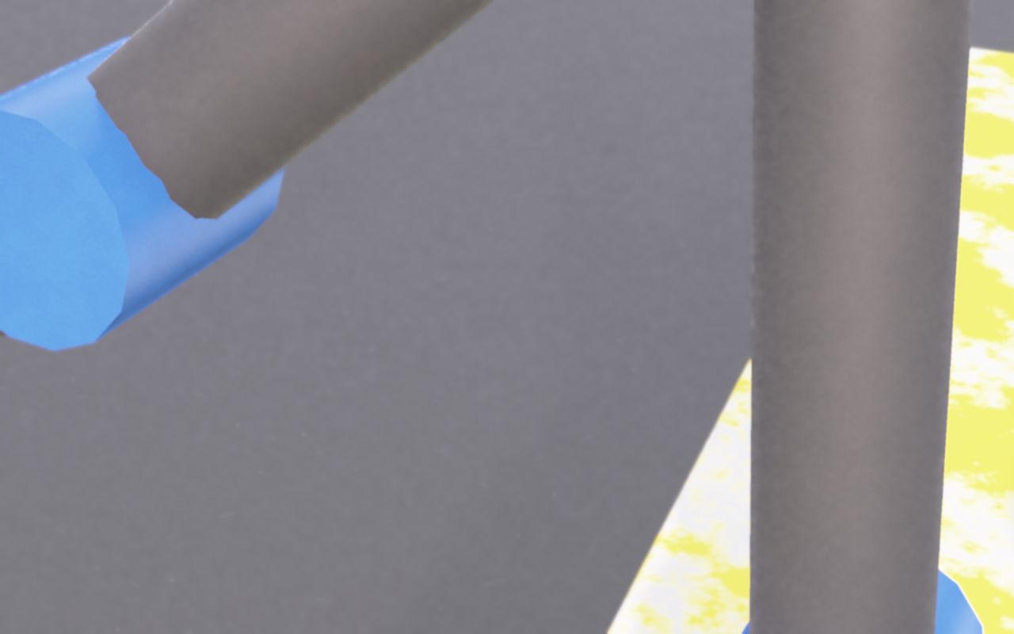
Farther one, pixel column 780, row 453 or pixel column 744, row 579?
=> Pixel column 744, row 579
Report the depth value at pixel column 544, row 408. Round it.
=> Approx. 259 cm
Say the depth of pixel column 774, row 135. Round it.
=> Approx. 48 cm
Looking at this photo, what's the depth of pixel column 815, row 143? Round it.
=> Approx. 47 cm
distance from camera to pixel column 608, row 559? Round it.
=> Approx. 228 cm
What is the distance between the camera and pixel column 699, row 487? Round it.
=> Approx. 86 cm
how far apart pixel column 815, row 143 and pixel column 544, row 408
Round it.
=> Approx. 213 cm
